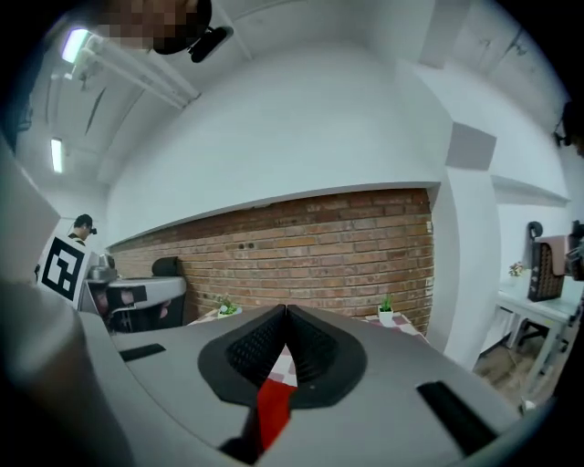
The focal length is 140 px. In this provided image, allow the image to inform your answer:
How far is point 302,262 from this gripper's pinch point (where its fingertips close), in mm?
648

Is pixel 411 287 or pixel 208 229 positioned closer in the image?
pixel 411 287

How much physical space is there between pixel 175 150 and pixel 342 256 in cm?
159.4

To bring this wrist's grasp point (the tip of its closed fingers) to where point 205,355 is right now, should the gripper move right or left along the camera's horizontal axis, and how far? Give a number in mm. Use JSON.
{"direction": "left", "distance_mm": 25}

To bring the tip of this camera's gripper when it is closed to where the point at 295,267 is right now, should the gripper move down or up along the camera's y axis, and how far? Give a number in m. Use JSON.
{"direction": "down", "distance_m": 0.108}

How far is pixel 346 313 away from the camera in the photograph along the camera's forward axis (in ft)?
2.205

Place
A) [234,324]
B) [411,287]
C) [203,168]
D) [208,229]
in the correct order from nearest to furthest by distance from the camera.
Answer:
[234,324] → [411,287] → [203,168] → [208,229]

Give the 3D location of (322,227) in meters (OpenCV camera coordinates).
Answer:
(0.186, -0.060, 0.722)

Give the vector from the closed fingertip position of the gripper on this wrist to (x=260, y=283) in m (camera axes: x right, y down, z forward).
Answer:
(-0.158, 0.216, 0.699)

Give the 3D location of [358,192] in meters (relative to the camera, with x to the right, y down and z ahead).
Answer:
(0.378, -0.247, 0.673)

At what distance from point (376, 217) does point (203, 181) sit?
1058 millimetres

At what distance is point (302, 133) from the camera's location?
0.616 m

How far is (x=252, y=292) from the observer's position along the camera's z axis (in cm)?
81.8

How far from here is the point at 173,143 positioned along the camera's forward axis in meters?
0.930

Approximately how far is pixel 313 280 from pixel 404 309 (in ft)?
1.844

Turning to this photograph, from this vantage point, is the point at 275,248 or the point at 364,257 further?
the point at 275,248

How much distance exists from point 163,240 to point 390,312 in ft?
6.022

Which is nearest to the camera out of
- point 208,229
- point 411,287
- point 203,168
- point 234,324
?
point 234,324

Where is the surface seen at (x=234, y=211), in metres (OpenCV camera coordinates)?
(-0.354, -0.183, 0.866)

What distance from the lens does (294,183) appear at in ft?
2.042

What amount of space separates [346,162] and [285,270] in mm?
638

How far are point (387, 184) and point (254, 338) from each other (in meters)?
0.743

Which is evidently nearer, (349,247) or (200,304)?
(349,247)

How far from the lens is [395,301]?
1.979 feet

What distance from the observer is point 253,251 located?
823 mm

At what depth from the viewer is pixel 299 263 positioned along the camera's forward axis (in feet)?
2.455

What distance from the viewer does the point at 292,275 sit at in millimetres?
756
